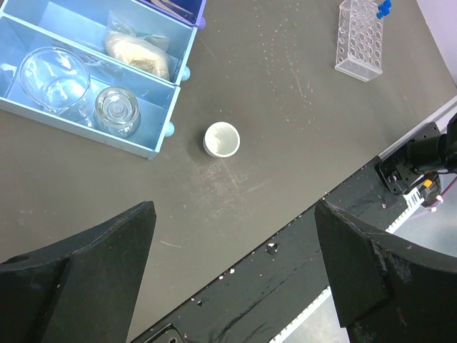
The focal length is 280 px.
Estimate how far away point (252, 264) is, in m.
0.38
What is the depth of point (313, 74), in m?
0.47
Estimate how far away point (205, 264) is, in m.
0.36
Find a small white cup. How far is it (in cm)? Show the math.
Position in the image: (221, 139)
Endpoints: (221, 121), (221, 157)
Span in pixels = 157 − 121 = 36 px
Actual span ≈ 4.7 cm
Distance from the camera = focal length × actual span ÷ span in pixels = 280 × 4.7 ÷ 36 = 36.6 cm
